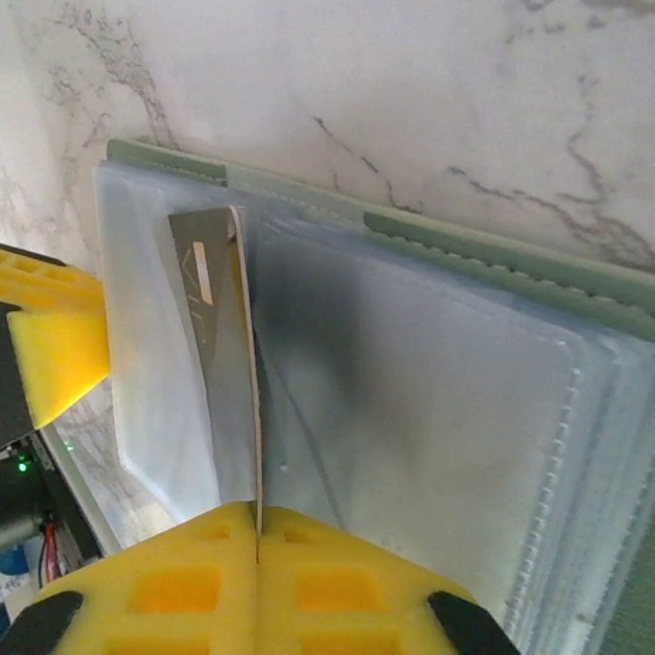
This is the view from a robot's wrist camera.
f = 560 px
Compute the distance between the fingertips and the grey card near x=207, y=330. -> About 1.6 inches
